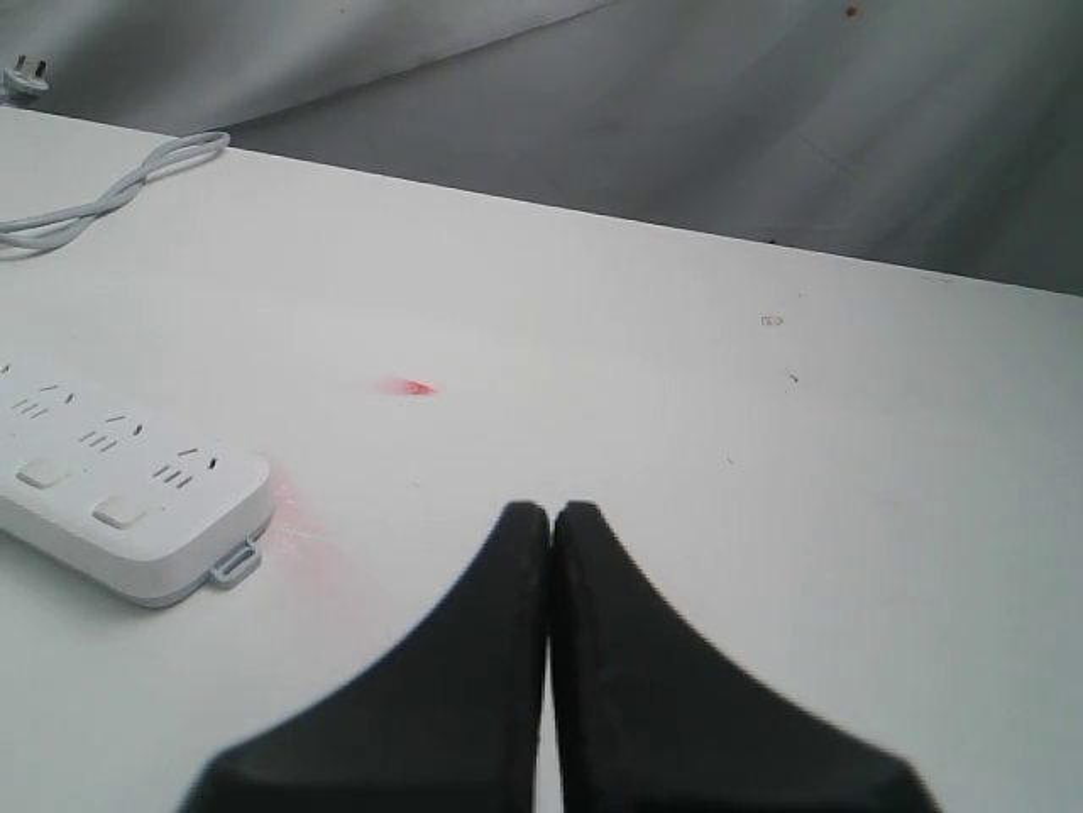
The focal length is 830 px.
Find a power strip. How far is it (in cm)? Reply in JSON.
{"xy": [148, 507], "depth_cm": 32.1}
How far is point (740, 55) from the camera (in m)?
0.860
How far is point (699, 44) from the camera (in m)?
0.862
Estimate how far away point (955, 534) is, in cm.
40.2
